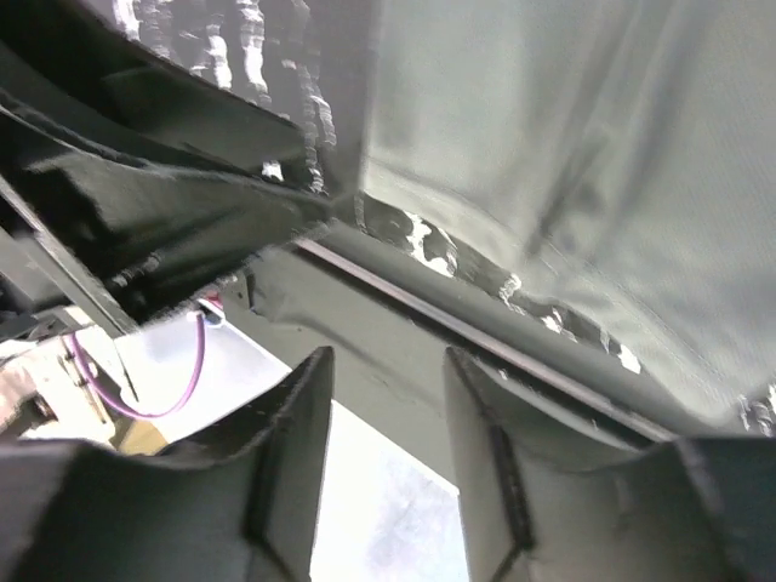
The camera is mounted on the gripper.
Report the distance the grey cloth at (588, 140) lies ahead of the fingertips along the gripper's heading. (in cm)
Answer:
Approximately 7.7 centimeters
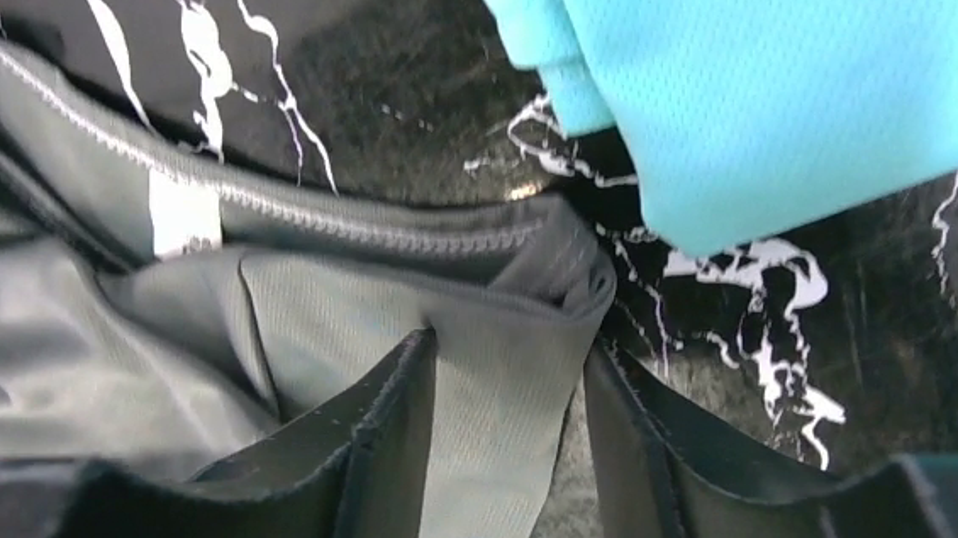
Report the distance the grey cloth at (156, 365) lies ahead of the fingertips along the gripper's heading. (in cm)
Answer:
Approximately 2.2 centimeters
